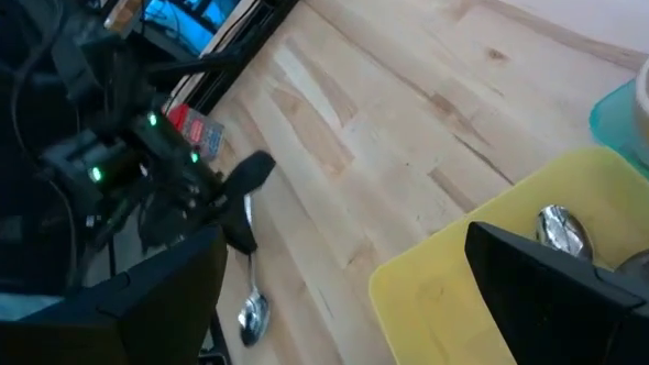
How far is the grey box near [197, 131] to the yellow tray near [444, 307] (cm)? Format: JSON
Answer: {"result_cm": 44}
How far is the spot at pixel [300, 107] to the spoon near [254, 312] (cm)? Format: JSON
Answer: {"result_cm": 28}
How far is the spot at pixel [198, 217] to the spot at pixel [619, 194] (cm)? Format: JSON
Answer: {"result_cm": 36}
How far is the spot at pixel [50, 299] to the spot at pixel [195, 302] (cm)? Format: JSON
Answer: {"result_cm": 290}
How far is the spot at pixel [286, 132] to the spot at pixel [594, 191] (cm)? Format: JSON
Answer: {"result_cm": 36}
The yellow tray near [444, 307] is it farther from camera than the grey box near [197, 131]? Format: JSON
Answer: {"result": false}
